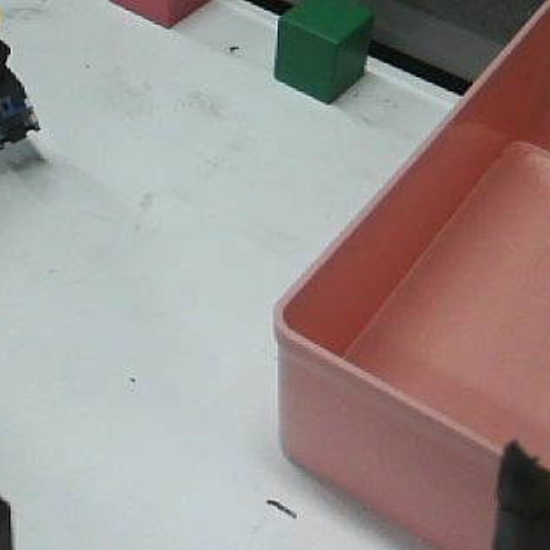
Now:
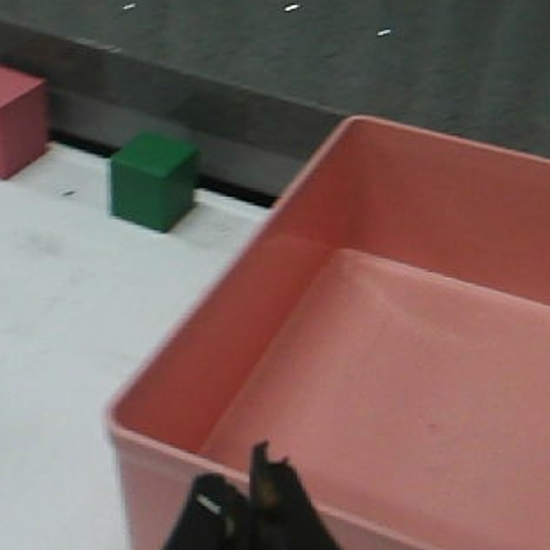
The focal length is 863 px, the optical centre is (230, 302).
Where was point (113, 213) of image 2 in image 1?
[278, 76]
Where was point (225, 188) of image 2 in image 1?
[394, 58]
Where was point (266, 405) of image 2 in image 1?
[420, 302]
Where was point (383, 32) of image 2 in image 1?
out of view
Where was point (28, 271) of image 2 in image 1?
[190, 131]
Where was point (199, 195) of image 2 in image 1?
[368, 65]
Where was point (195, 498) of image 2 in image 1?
on the gripper
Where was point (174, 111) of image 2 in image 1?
out of view
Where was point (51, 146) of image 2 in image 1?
out of view
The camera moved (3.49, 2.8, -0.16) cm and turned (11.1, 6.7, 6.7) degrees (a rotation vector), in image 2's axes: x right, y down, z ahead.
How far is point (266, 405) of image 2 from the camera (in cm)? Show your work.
Same point in image 1: (420, 302)
Lens distortion: small
Without the rotation = (420, 302) rotated by (-11.1, -6.7, -6.7) degrees = (327, 453)
Parallax in x = 327 − 266 = 61 px
Pixels from centre = 327 − 230 = 97 px
Depth = (focal length × move right − pixels from centre × move ahead) / parallax = (863 × 3.49 − 97 × (-0.16)) / 61 = (3011.87 − (-15.52)) / 61 = 3027.39 / 61 = 49.6 cm
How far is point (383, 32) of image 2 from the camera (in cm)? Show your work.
Same point in image 1: out of view, so can't triangulate
Depth by eye ≈ 68.4 cm
